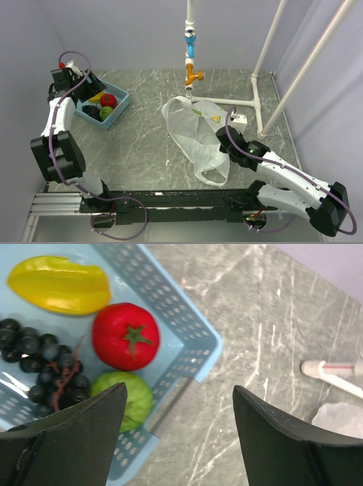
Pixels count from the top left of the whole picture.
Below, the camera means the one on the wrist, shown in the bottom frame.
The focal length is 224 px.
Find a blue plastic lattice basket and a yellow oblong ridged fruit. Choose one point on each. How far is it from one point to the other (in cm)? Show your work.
Blue plastic lattice basket: at (197, 348), depth: about 31.5 cm
Yellow oblong ridged fruit: at (59, 284), depth: about 22.6 cm
Offset in the image plane: about 15.6 cm
Depth offset = 31.5 - 22.6 = 8.9 cm
Distance = sqrt(offset in the image plane^2 + depth offset^2) = sqrt(15.6^2 + 8.9^2) = 18.0 cm
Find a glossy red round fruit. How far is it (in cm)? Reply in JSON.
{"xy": [125, 335], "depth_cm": 24.4}
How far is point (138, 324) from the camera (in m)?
0.249
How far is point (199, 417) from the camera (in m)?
0.373
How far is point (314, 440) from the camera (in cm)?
6.3
